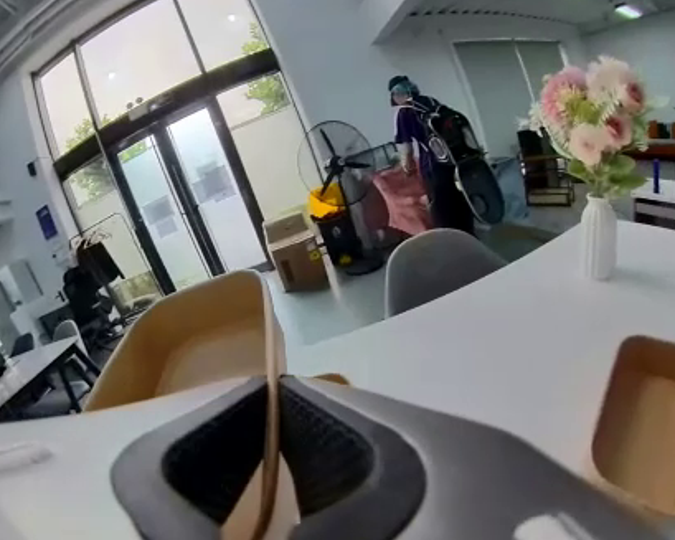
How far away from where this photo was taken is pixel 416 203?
2069 millimetres

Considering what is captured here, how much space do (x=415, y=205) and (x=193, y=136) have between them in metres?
2.689

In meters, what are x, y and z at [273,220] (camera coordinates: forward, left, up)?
(2.802, 0.740, 0.581)

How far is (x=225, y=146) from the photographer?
8.638ft

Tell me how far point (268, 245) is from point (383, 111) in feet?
6.916

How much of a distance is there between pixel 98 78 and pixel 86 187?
158.0 cm

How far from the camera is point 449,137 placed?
1533mm

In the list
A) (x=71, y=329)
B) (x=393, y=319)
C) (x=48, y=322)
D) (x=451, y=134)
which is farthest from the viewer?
(x=48, y=322)

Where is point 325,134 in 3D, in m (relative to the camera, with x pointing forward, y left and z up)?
(2.064, 0.062, 1.206)

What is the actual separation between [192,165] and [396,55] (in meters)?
2.959

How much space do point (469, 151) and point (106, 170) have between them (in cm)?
399.9

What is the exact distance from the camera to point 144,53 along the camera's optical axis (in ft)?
6.204

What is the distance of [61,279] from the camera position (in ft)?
7.035

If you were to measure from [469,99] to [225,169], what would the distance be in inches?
135.41

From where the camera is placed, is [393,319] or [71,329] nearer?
[393,319]

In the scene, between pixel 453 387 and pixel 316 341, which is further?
pixel 316 341

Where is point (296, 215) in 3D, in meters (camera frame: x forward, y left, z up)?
(2.730, 0.450, 0.613)

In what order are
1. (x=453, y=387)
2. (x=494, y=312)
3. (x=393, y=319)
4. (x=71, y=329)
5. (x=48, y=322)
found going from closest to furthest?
(x=453, y=387) < (x=494, y=312) < (x=393, y=319) < (x=71, y=329) < (x=48, y=322)

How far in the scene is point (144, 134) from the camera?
7.443ft

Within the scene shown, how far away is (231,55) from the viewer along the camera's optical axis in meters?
2.274

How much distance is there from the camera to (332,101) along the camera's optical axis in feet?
8.327

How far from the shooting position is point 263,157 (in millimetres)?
2822
